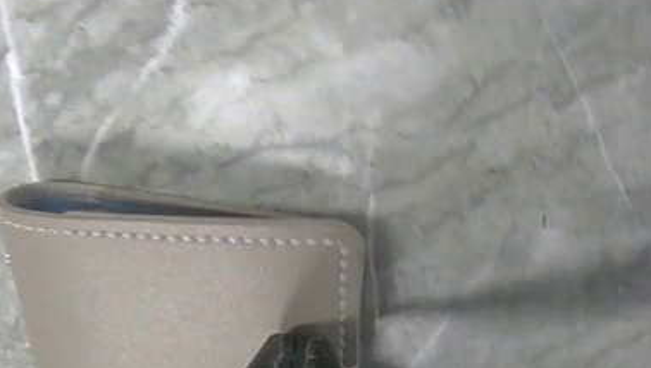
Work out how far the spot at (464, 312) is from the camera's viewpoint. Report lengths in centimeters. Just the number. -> 15.1
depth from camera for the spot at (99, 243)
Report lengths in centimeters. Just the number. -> 15.3
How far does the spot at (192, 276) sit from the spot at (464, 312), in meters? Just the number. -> 0.056
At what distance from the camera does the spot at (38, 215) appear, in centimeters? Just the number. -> 15.6
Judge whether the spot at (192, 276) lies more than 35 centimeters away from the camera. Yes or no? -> No.
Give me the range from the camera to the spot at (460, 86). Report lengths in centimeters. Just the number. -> 13.3
